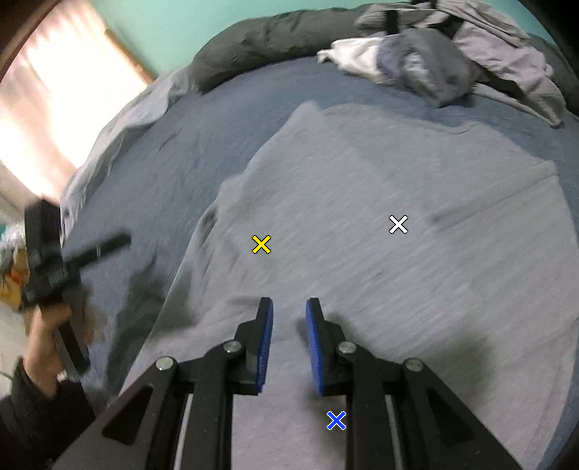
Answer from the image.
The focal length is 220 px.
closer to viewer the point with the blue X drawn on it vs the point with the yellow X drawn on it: The point with the blue X drawn on it.
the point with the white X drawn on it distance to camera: 19.2 cm.
